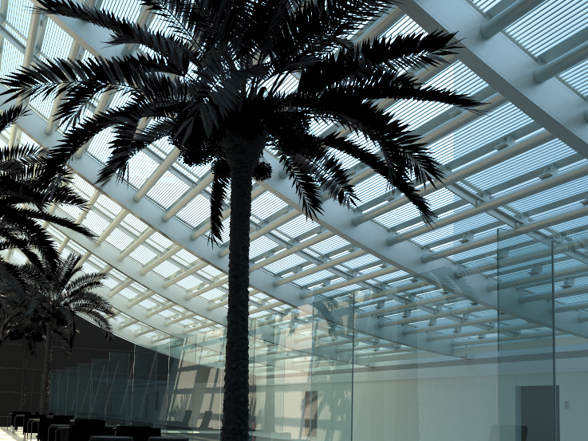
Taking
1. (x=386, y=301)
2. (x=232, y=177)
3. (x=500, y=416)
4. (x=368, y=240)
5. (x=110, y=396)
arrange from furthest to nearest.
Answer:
(x=110, y=396) > (x=368, y=240) > (x=232, y=177) > (x=386, y=301) > (x=500, y=416)

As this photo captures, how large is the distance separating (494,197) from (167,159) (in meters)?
7.44

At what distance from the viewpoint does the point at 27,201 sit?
12284 mm

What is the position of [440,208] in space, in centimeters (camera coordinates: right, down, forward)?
(289, -20, 1425)

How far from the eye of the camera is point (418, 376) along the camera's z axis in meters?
6.49

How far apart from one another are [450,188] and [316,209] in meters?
3.57

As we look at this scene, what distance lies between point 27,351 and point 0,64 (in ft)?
57.5

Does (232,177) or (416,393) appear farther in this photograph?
(232,177)

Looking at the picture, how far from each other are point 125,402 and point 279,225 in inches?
239

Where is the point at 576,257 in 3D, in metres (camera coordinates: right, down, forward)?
(2.00, 0.28, 5.09)

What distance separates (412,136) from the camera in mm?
8808

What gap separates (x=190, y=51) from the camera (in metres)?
9.00

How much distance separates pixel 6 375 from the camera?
33837 millimetres

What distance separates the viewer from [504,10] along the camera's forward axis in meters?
9.12

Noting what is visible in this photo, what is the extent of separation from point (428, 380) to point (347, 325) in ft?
4.94

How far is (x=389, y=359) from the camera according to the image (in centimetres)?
696

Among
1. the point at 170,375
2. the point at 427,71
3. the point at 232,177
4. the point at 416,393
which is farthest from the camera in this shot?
the point at 170,375

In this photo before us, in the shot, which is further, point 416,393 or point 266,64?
point 266,64

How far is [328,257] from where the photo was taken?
18451mm

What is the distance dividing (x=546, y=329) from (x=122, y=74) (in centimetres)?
515

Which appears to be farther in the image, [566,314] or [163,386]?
[163,386]

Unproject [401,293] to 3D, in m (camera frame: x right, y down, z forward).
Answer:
(1.07, 0.73, 6.96)

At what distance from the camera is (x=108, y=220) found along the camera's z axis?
73.2ft
